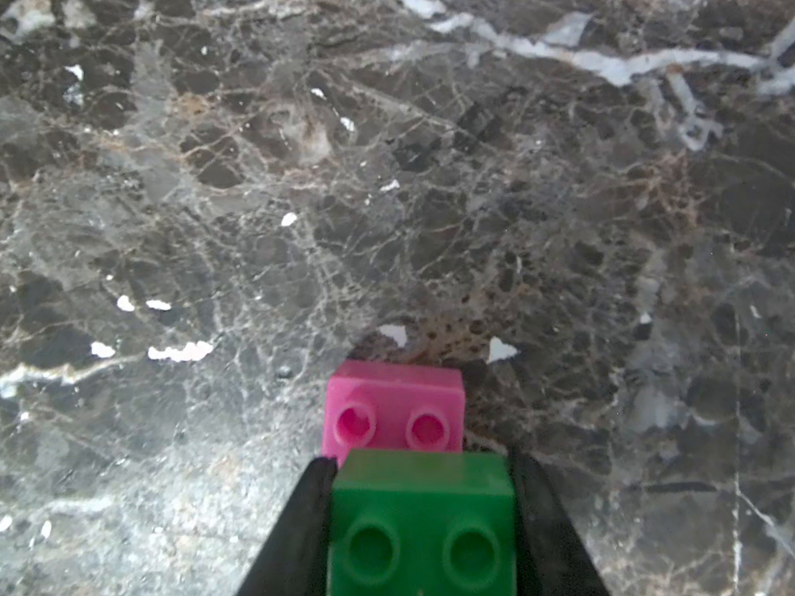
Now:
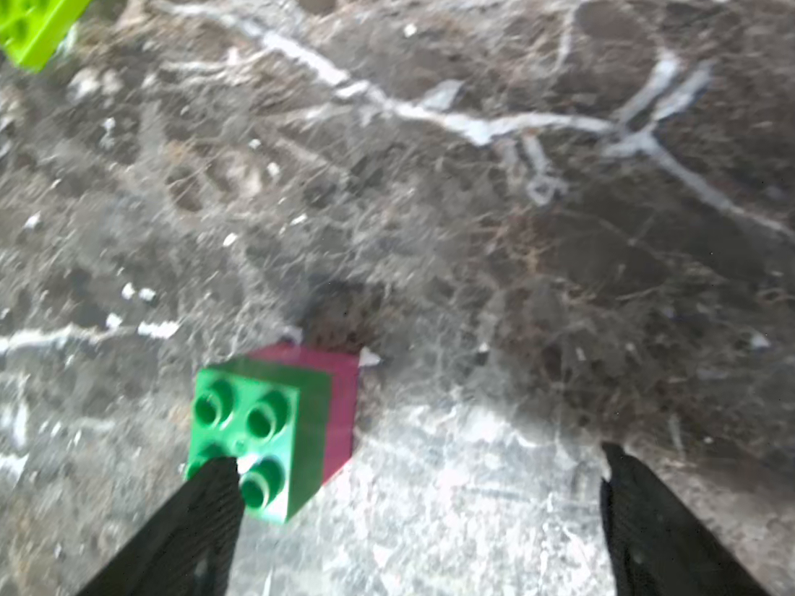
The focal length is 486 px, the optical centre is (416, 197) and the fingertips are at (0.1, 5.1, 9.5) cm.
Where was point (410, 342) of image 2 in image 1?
[554, 324]
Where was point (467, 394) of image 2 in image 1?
[631, 375]
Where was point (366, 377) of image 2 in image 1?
[501, 374]
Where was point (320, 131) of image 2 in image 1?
[411, 75]
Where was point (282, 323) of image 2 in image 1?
[375, 321]
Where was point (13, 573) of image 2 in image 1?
out of view
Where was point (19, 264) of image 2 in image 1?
out of view
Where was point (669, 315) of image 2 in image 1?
out of view
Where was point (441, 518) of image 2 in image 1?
[612, 530]
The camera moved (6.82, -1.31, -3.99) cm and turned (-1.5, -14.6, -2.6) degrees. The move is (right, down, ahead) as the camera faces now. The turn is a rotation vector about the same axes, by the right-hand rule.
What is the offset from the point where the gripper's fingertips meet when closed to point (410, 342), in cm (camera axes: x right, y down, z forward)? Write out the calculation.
In image 1: (554, 324)
Lens distortion: small
Without the rotation = (554, 324) rotated by (1.5, 14.6, 2.6) degrees = (693, 334)
Disparity in x = 693 - 410 = 283 px
Pixels from centre = 693 - 416 = 277 px
Depth = (focal length * move right - pixels from centre * move ahead) / disparity = (486 * 6.82 - 277 * (-3.99)) / 283 = (3314.52 - (-1105.23)) / 283 = 4419.75 / 283 = 15.6 cm
Right of the camera: about -0.2 cm
Down from the camera: about 4.3 cm
Offset = (right, down, depth) - fingertips = (-0.2, 4.3, 15.6) - (0.1, 5.1, 9.5) = (-0.3, -0.8, 6.1) cm
Is that point where the fingertips would close? no
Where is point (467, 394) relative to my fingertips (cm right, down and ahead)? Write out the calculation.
In image 1: (631, 375)
Lens distortion: small
Without the rotation = (631, 375) rotated by (1.5, 14.6, 2.6) degrees = (788, 403)
Disparity in x = 788 - 467 = 321 px
Pixels from centre = 788 - 416 = 372 px
Depth = (focal length * move right - pixels from centre * move ahead) / disparity = (486 * 6.82 - 372 * (-3.99)) / 321 = (3314.52 - (-1484.28)) / 321 = 4798.8 / 321 = 14.9 cm
Right of the camera: about 1.6 cm
Down from the camera: about 5.6 cm
Offset = (right, down, depth) - fingertips = (1.6, 5.6, 14.9) - (0.1, 5.1, 9.5) = (1.5, 0.5, 5.4) cm
Is that point where the fingertips would close? no
